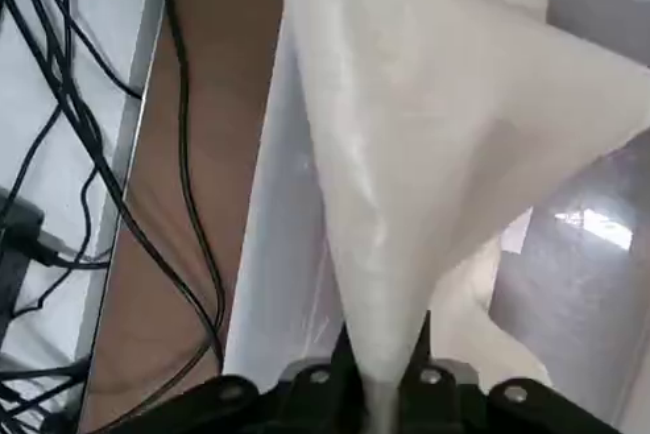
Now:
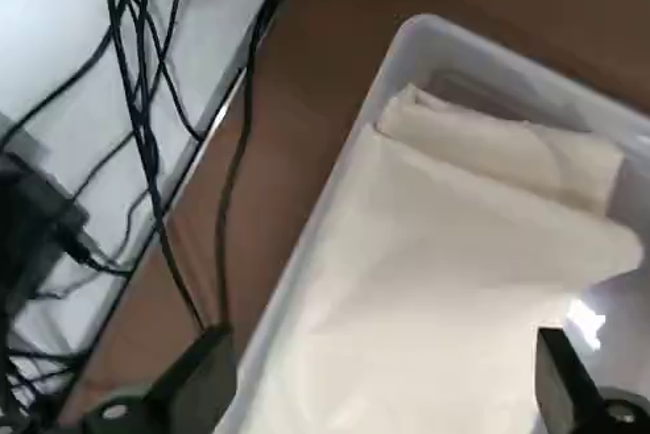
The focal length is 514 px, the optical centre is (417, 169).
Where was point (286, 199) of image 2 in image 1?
[251, 138]
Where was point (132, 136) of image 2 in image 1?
[60, 110]
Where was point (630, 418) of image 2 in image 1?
on the gripper
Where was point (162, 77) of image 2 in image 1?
[75, 35]
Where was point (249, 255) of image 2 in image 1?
[228, 210]
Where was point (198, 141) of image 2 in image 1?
[137, 99]
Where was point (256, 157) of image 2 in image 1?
[205, 99]
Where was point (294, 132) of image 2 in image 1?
[239, 59]
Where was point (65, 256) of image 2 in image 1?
[32, 263]
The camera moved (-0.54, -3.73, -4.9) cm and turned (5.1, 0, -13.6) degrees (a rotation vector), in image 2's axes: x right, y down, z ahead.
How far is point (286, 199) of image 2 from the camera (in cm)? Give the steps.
In image 1: (251, 138)
Lens distortion: small
With the camera's turn undone = (251, 138) rotated by (-5.1, 0, 13.6) degrees = (258, 145)
Parallax in y = 145 - 199 = -54 px
Pixels from centre = 145 - 169 = -24 px
Depth = (focal length * move down - pixels from centre * move ahead) / parallax = (514 * (-3.73) - (-24) * (-4.9)) / (-54) = (-1917.22 - 117.6) / (-54) = -2034.82 / (-54) = 37.7 cm
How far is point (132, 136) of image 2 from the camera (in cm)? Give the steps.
In image 1: (60, 110)
Lens distortion: small
With the camera's turn undone = (60, 110) rotated by (-5.1, 0, 13.6) degrees = (83, 75)
Parallax in y = 75 - 136 = -61 px
Pixels from centre = 75 - 169 = -94 px
Depth = (focal length * move down - pixels from centre * move ahead) / parallax = (514 * (-3.73) - (-94) * (-4.9)) / (-61) = (-1917.22 - 460.6) / (-61) = -2377.82 / (-61) = 39.0 cm
